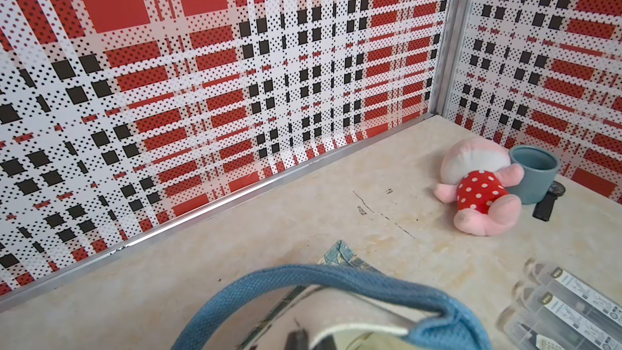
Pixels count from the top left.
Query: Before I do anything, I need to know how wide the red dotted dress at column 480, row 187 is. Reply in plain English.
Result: The red dotted dress at column 480, row 187 is roughly 7.3 cm across.
